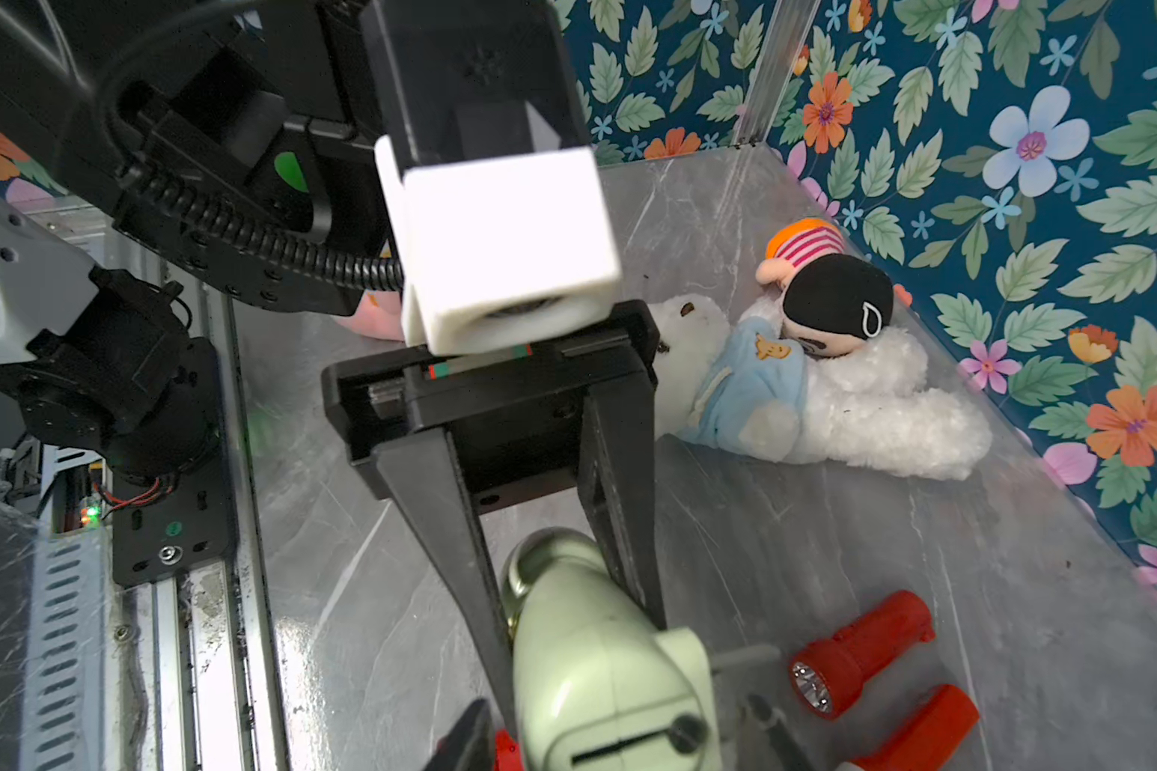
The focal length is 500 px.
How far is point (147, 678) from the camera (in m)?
0.33
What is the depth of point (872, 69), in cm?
60.7
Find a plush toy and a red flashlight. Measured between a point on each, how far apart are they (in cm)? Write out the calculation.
Plush toy: at (761, 400), depth ≈ 37.3 cm
Red flashlight: at (831, 671), depth ≈ 35.3 cm
Difference in the image plane ≈ 18.3 cm
Depth difference = 37.3 - 35.3 = 2.0 cm
Straight-line distance = √(difference in the image plane² + depth difference²) = √(18.3² + 2.0²) = 18.4 cm
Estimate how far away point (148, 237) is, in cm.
17.1
